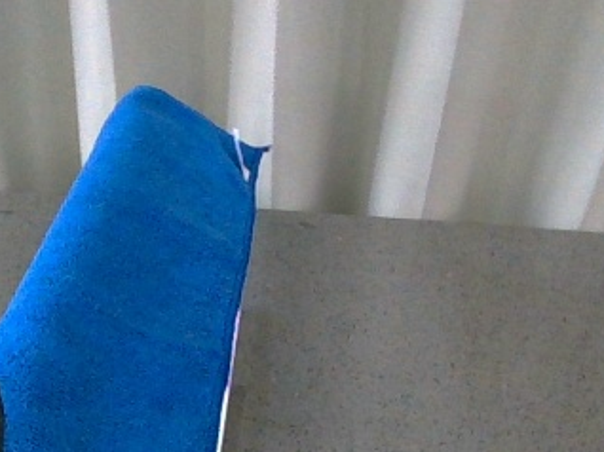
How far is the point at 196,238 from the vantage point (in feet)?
1.340

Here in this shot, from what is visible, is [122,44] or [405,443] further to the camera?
[122,44]

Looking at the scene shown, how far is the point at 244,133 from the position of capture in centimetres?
69.3

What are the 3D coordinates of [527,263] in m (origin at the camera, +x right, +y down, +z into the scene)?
(0.199, 0.033, 0.693)

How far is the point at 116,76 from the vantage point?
0.642 metres

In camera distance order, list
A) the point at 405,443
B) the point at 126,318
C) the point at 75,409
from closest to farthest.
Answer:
the point at 75,409
the point at 126,318
the point at 405,443

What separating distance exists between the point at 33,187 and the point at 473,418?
0.477 m

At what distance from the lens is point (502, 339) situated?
58.6 cm

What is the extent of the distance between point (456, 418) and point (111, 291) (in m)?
0.265

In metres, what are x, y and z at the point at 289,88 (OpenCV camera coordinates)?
(-0.012, -0.119, 0.661)

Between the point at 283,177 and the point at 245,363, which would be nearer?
the point at 245,363

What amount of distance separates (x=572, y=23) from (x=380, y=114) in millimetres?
176

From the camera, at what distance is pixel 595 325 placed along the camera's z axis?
615 mm

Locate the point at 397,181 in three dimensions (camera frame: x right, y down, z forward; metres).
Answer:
(0.088, -0.041, 0.719)

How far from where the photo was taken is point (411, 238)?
2.336ft

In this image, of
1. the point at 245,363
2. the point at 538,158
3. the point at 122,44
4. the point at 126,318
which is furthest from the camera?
the point at 538,158

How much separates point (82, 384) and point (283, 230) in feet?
1.352

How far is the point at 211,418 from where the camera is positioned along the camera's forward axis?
323 mm

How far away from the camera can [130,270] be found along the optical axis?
0.364 m

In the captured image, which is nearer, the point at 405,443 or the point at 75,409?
the point at 75,409

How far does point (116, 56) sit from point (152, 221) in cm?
28.4

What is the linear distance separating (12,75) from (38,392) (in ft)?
1.559

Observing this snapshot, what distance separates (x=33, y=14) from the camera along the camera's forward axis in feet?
2.143
